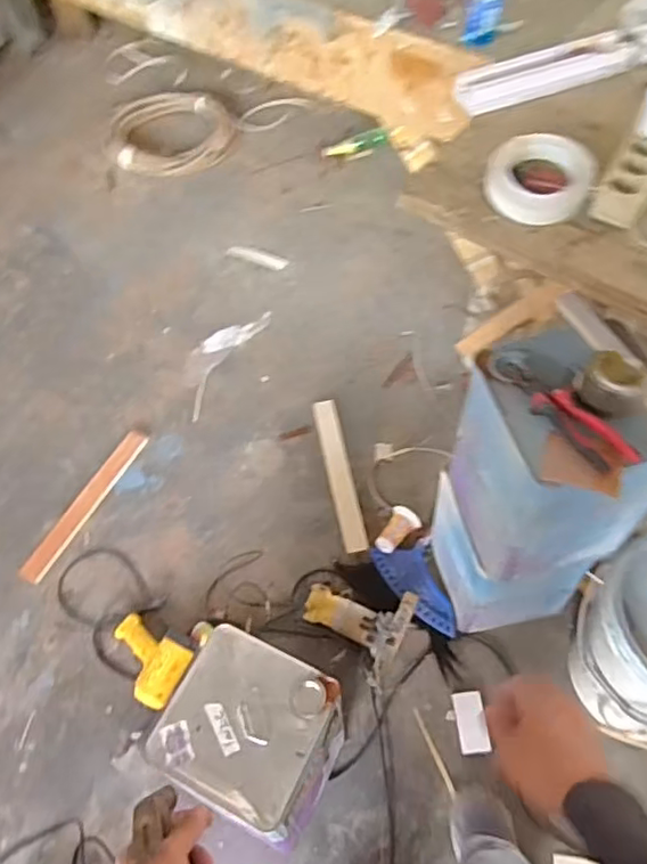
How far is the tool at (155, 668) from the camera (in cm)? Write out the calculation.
Edge pixels: (114, 630), (184, 676)
Physical span across the view ≈ 17.5 cm
Span in pixels = √((184 − 114)² + (676 − 630)²) = 84 px
Focal length ≈ 670 px
Distance = focal length × physical span / span in pixels = 670 × 17.5 / 84 = 139.6 cm
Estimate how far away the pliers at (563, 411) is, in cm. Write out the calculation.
Edge pixels: (505, 350), (631, 466)
Physical span across the view ≈ 22.6 cm
Span in pixels = √((631 − 505)² + (466 − 350)²) = 171 px
Distance = focal length × physical span / span in pixels = 670 × 22.6 / 171 = 88.5 cm
